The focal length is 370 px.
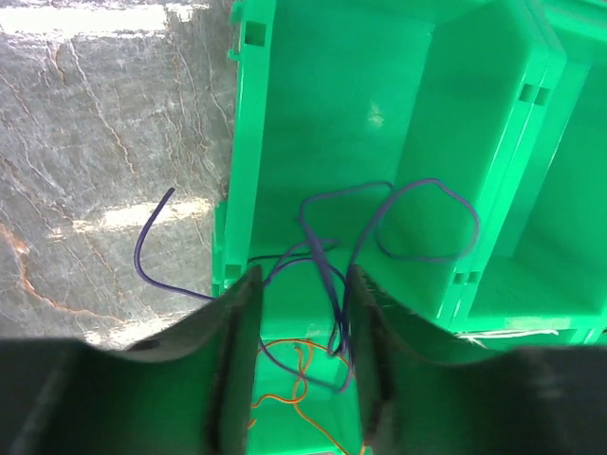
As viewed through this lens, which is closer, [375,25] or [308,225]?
[375,25]

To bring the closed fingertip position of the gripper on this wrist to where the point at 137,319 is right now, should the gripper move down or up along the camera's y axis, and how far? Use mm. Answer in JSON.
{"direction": "down", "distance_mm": 42}

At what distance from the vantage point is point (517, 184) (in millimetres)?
171

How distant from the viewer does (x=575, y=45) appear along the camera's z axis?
0.208m

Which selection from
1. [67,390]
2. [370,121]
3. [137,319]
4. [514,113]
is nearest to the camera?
[67,390]

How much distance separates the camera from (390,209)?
0.245 meters

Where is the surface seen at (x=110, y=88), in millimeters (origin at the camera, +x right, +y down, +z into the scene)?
(-100, -70, 185)

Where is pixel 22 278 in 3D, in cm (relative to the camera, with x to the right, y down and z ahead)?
(-16.9, 2.9, 21.7)

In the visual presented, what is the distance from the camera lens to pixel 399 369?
6.7 centimetres

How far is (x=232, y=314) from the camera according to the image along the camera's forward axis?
9.7 centimetres

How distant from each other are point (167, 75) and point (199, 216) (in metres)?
0.081

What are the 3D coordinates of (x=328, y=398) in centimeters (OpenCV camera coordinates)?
(1.6, 14.7, 31.9)

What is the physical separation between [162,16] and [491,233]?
0.191 meters

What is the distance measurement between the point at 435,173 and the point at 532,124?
52 millimetres

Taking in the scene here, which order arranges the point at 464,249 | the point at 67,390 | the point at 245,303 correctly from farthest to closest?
the point at 464,249 > the point at 245,303 > the point at 67,390

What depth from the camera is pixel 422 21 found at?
0.202m

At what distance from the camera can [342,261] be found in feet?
0.801

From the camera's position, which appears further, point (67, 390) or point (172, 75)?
point (172, 75)

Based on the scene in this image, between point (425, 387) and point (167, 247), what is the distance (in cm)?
20.7

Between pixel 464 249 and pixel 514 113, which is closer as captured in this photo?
pixel 514 113

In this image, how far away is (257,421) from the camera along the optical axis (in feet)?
0.967

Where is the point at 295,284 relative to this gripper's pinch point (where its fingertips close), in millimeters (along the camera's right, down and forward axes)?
(-5, 10, 48)

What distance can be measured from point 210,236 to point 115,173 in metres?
0.064

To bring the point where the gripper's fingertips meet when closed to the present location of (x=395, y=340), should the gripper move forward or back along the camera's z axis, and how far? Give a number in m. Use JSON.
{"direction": "back", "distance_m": 0.072}

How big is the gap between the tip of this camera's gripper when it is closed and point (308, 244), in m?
0.092

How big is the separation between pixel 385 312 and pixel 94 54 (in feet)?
0.596

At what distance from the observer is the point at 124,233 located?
0.722 ft
